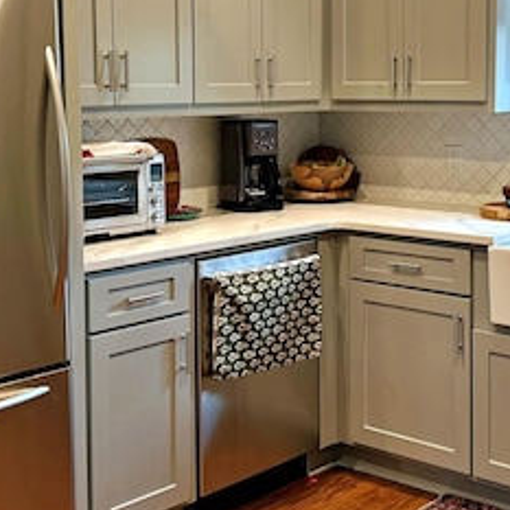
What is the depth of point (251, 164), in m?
3.945
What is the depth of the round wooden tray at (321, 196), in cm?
419.1
